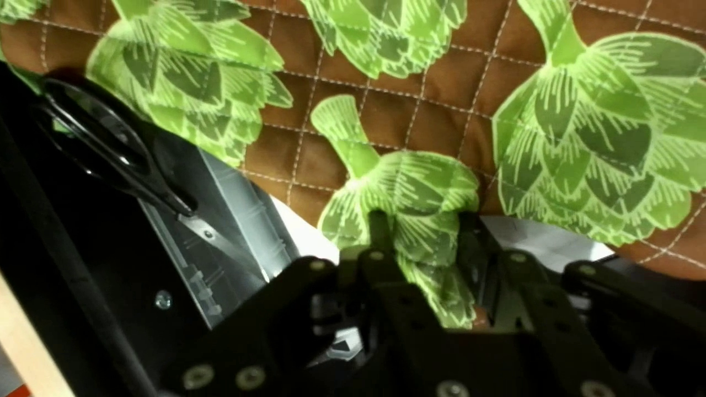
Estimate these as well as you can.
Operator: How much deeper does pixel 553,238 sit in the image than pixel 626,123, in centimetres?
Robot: 2.3 centimetres
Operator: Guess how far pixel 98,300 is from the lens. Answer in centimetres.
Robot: 17.1 centimetres
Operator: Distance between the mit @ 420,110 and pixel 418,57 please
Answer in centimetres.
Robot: 1.9 centimetres
